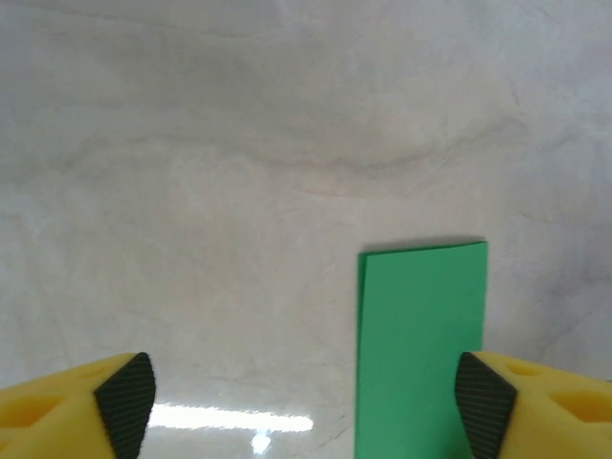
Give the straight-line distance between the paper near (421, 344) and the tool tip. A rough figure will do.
approximately 16 cm
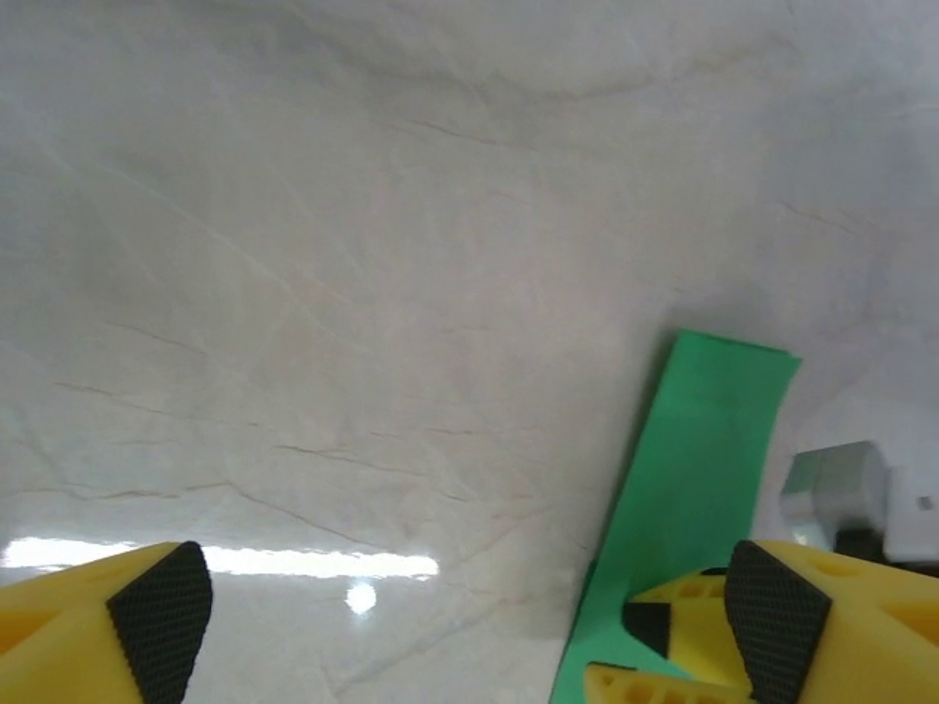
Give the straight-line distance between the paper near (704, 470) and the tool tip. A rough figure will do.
approximately 19 cm
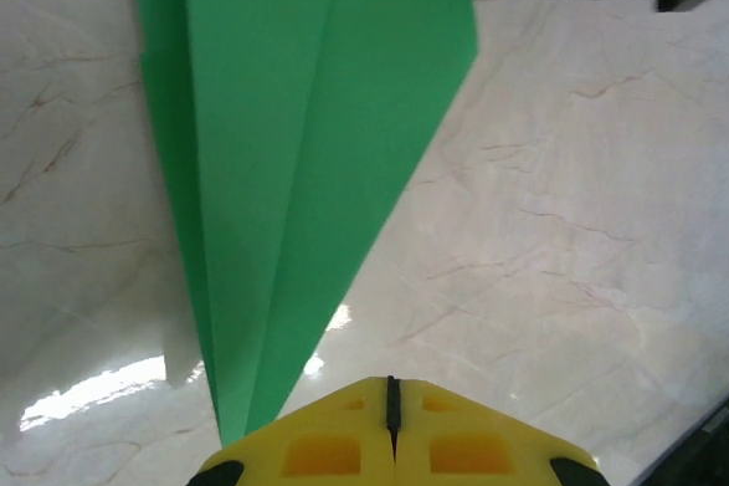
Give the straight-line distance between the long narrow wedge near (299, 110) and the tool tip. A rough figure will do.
approximately 8 cm
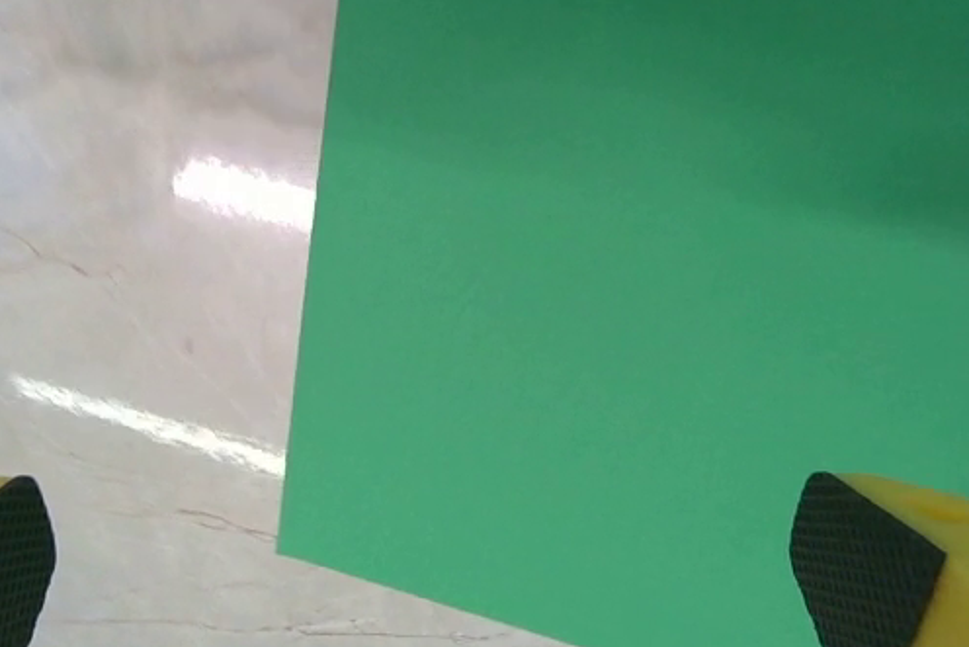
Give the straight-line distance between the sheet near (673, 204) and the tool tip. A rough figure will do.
approximately 7 cm
